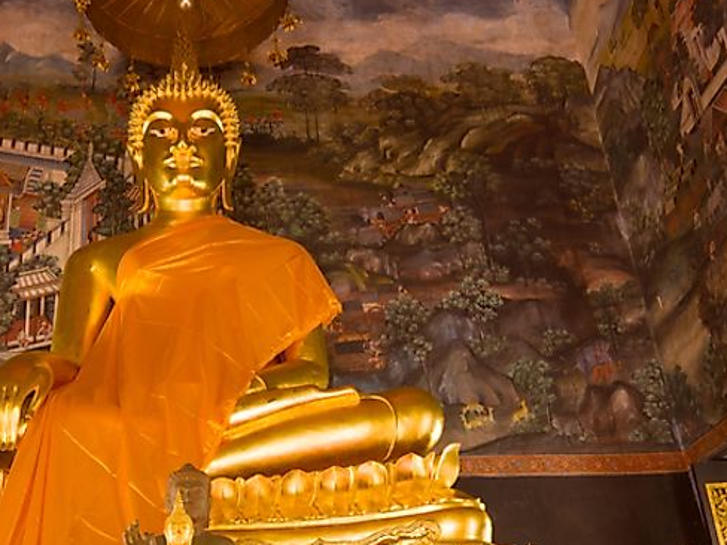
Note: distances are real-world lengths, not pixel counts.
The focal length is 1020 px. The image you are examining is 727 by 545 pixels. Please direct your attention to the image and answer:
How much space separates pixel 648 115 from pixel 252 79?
2.54 meters

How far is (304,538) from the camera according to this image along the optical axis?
3408 millimetres

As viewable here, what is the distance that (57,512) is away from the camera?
3.08 meters

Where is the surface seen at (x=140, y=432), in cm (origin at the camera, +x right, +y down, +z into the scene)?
(-75, 54, 337)

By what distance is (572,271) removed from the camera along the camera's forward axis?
21.3 feet

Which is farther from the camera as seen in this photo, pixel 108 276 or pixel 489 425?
pixel 489 425

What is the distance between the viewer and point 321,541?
3.38 metres

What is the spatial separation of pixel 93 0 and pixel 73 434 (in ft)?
13.4

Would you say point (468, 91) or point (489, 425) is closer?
point (489, 425)

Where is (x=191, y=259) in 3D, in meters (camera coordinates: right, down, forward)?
(-0.73, -0.05, 4.29)

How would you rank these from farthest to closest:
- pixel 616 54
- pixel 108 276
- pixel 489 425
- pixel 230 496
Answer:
pixel 616 54 → pixel 489 425 → pixel 108 276 → pixel 230 496

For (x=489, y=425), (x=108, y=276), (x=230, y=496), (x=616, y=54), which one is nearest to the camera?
(x=230, y=496)

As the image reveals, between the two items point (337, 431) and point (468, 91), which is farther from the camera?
point (468, 91)

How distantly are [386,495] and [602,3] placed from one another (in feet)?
15.4

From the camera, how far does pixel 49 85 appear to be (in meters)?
6.88

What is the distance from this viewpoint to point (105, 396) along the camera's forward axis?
12.1 ft

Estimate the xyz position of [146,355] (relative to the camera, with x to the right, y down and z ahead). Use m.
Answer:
(-0.82, 0.31, 3.80)

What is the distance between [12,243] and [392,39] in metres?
3.01

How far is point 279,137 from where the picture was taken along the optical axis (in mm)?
6820

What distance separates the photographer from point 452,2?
764cm

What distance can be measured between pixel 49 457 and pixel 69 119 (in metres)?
3.98

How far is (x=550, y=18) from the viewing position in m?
7.71

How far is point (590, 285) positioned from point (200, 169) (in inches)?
104
